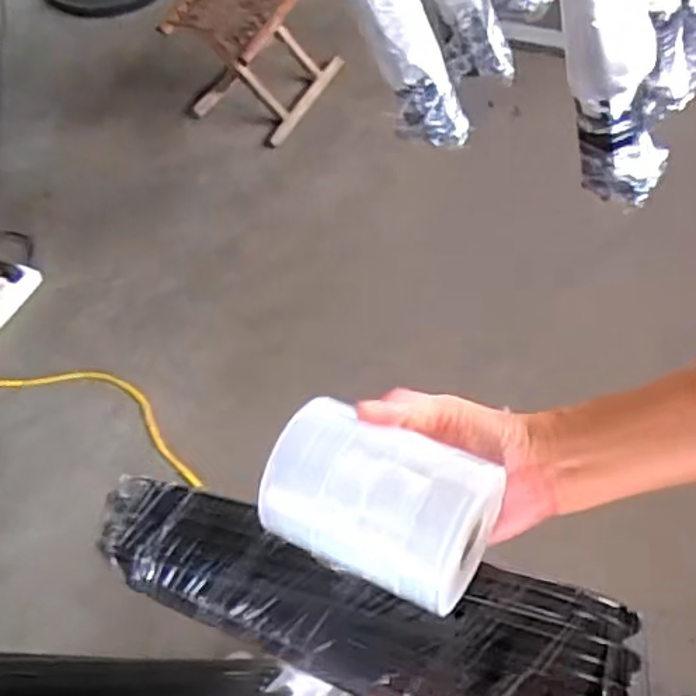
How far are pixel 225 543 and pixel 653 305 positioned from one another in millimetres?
1696

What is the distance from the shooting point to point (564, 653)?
0.400 m

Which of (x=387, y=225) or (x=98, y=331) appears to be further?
(x=387, y=225)

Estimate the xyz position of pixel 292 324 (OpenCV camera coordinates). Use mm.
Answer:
(-110, -45, 1627)

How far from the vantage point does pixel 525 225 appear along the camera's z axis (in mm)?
1875

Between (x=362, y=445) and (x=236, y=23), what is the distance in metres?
1.459

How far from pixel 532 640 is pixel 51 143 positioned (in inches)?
69.35

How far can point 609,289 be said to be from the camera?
1915 mm

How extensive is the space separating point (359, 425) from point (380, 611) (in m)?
0.109

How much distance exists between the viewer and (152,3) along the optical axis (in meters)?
2.055

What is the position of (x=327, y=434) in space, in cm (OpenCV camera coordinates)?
(-0.9, 4.3, 39.0)

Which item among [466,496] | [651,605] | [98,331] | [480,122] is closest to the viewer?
[466,496]

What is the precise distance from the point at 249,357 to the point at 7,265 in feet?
1.757

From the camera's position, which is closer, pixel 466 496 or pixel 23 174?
pixel 466 496

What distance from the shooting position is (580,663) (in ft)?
1.310

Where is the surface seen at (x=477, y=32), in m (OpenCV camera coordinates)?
(0.161, -0.384, 0.967)

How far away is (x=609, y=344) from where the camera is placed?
190.3cm

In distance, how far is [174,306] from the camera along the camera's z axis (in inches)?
62.98

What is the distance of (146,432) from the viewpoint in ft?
4.878

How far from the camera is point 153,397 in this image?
1.510 m

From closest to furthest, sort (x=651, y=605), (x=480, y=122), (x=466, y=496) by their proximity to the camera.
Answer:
(x=466, y=496)
(x=651, y=605)
(x=480, y=122)

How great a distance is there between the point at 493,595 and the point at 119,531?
22.3 centimetres
